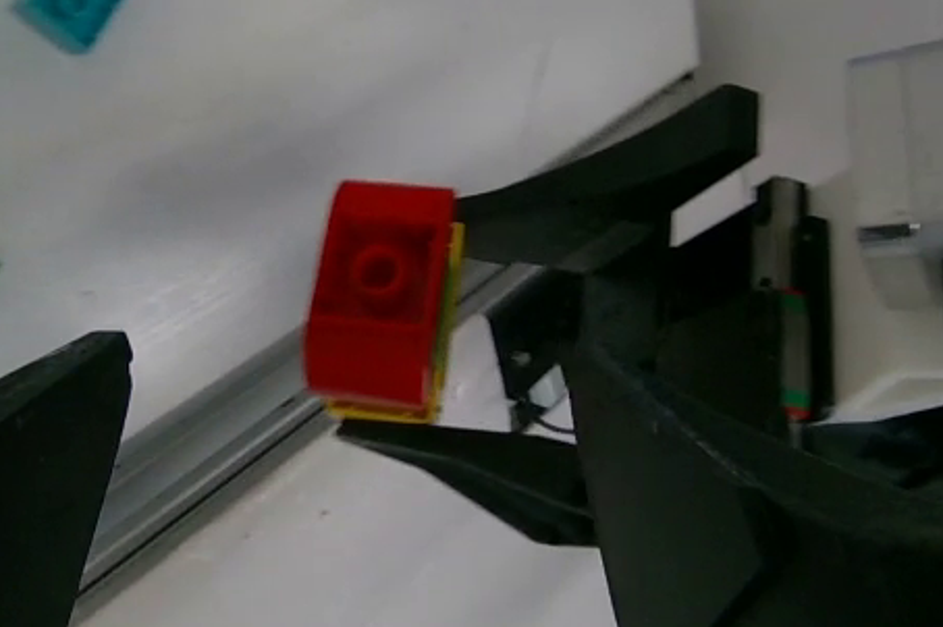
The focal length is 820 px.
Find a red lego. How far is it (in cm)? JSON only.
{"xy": [370, 335], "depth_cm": 20.6}
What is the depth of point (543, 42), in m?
0.584
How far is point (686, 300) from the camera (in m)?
0.238
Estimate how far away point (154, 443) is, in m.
0.416
